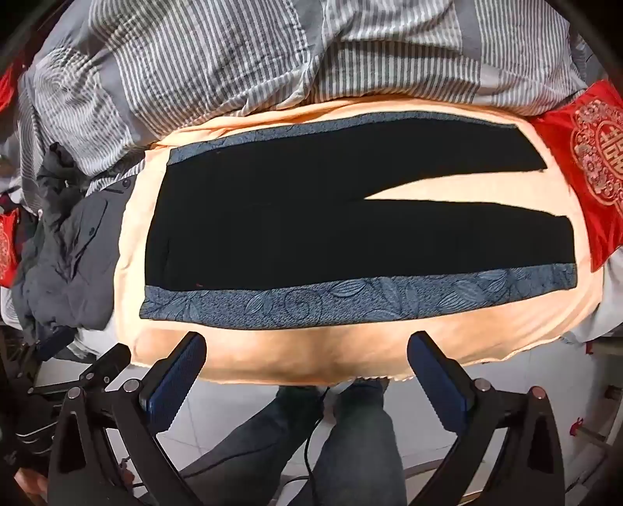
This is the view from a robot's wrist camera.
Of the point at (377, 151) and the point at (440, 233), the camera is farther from the point at (377, 151).
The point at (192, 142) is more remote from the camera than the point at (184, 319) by 11 cm.
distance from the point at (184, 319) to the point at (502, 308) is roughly 51 cm
